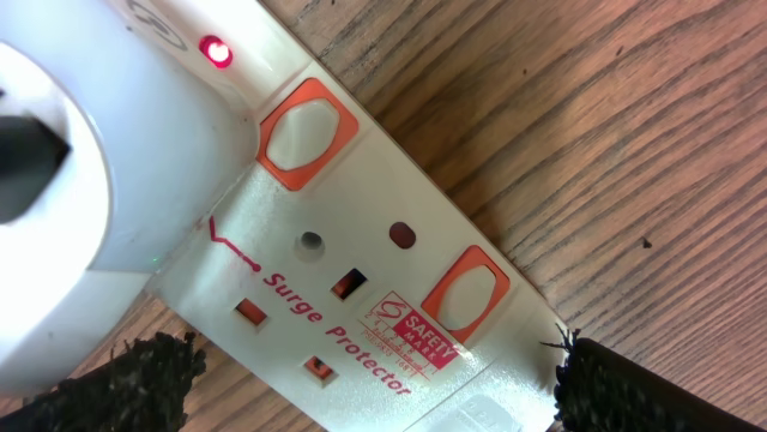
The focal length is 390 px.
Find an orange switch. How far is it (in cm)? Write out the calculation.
Location: (464, 298)
Endpoints: (441, 323), (494, 263)
Size in pixels = sqrt((494 - 441)^2 + (323 - 263)^2) = 80 px
Physical size ≈ 2.0 cm
Distance = focal length * physical size / size in pixels = 390 * 2.0 / 80 = 9.8 cm
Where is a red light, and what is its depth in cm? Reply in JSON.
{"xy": [213, 48], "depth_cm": 7.6}
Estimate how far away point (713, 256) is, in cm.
11.9
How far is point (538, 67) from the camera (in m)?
0.10
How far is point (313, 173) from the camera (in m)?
0.08
